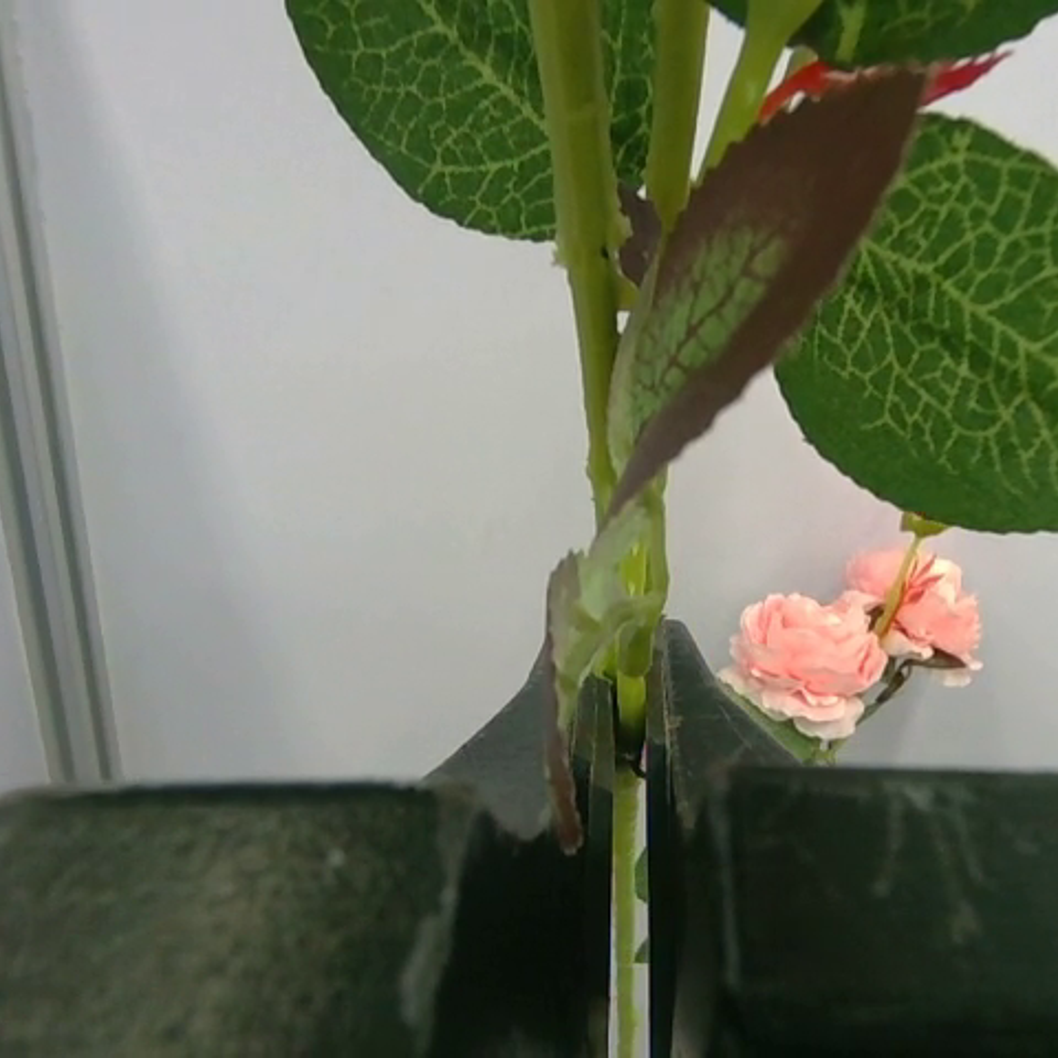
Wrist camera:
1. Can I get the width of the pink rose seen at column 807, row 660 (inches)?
Roughly 2.3 in.
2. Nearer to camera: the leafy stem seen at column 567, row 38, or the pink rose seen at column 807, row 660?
Pretty sure it's the leafy stem.
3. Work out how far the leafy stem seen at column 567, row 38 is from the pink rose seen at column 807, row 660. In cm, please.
Around 31.3 cm, point to point.
